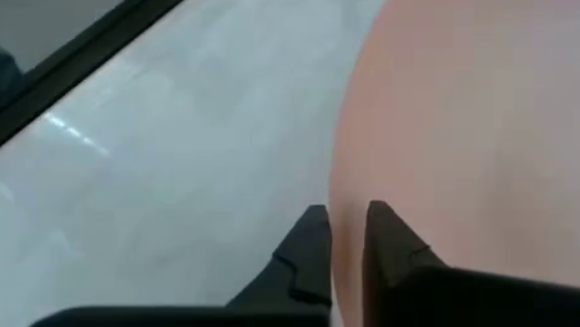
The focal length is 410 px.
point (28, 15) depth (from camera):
111.1 cm
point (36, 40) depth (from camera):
107.3 cm
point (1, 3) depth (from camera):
112.9 cm
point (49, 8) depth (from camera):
112.5 cm
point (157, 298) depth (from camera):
13.7 cm
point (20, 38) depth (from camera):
107.6 cm
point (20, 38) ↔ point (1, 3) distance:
16.4 cm
